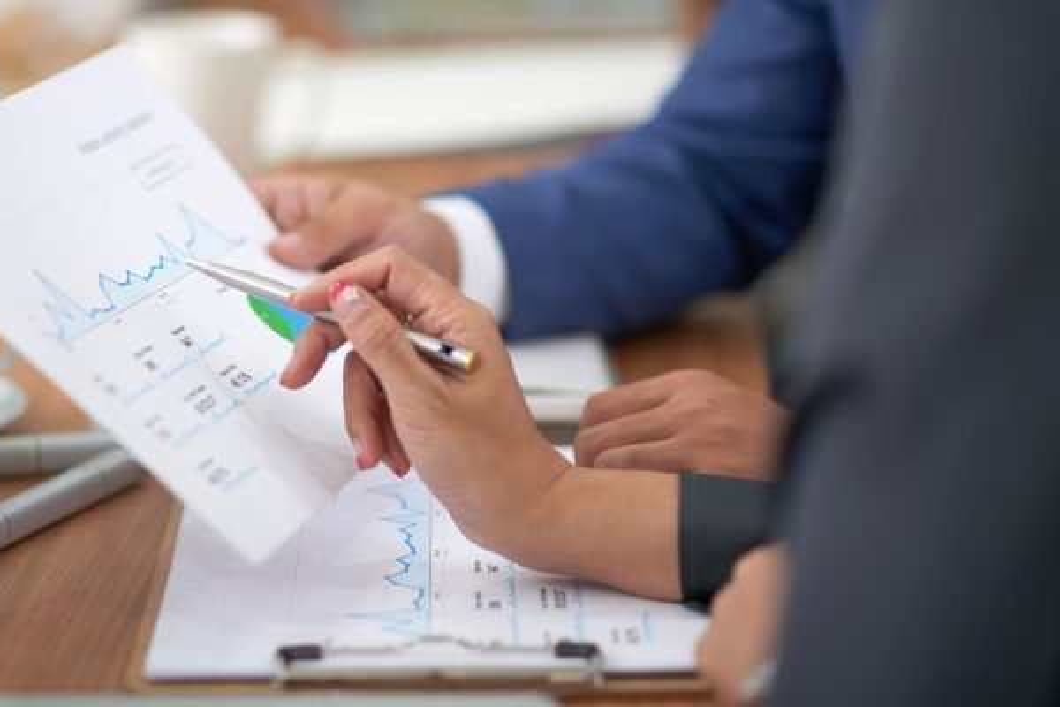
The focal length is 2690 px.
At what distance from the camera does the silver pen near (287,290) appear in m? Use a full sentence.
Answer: The photo places the silver pen near (287,290) at a depth of 1.25 m.
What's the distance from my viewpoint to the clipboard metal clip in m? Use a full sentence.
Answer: From where the picture was taken, the clipboard metal clip is about 1.15 m away.
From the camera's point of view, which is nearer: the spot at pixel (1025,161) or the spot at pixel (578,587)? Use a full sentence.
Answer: For the spot at pixel (1025,161) versus the spot at pixel (578,587), closer to the camera is the spot at pixel (1025,161).
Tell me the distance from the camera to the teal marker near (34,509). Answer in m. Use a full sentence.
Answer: The distance from the camera to the teal marker near (34,509) is 1.33 m.
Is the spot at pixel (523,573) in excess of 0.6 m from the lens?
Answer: Yes.
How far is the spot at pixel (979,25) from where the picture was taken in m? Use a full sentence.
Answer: Measured from the camera, the spot at pixel (979,25) is 0.95 m away.
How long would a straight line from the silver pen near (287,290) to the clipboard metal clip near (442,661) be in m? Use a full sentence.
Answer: The distance of the silver pen near (287,290) from the clipboard metal clip near (442,661) is about 0.20 m.
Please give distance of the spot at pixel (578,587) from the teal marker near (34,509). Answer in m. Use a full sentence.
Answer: The estimated distance from the teal marker near (34,509) to the spot at pixel (578,587) is 0.28 m.
